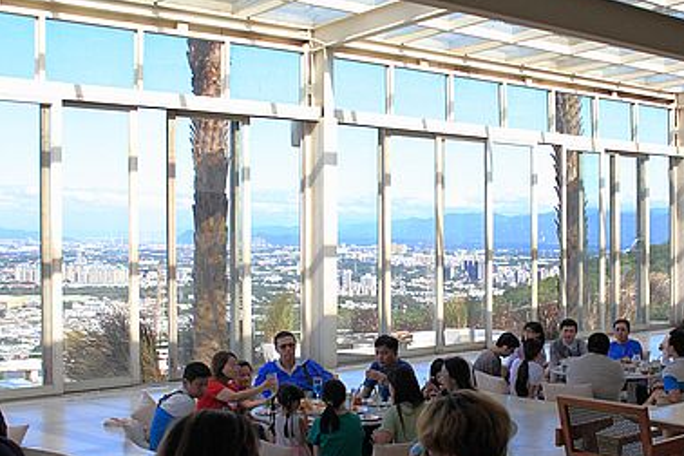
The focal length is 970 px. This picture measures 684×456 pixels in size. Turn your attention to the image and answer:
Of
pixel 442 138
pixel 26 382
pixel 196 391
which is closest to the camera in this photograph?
pixel 196 391

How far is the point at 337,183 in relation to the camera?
12586 mm

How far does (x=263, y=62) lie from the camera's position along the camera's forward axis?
1237cm

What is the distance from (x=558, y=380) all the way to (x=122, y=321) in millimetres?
5325

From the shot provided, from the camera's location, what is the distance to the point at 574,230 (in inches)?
625

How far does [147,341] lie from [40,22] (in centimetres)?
372

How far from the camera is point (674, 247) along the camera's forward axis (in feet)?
58.2

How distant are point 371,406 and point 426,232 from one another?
689 centimetres

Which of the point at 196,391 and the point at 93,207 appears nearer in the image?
the point at 196,391

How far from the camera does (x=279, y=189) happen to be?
12.5m

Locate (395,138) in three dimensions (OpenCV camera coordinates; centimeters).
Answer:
(76, -124, 1362)

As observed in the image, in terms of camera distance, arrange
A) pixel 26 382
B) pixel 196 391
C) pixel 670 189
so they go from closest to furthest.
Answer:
pixel 196 391, pixel 26 382, pixel 670 189

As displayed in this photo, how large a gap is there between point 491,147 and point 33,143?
22.2 ft

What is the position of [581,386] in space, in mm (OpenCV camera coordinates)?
(1823, 1203, 7175)

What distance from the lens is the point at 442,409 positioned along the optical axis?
2.65 m

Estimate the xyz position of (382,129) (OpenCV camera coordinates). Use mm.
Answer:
(574, -1341, 13398)

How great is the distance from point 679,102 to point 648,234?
245 cm

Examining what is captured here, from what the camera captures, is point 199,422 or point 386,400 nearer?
point 199,422

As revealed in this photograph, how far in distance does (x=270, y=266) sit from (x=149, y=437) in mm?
5017

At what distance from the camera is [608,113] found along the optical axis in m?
16.3

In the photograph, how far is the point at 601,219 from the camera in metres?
16.2

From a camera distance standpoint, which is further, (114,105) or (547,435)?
(114,105)

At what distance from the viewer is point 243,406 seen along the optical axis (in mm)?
7505
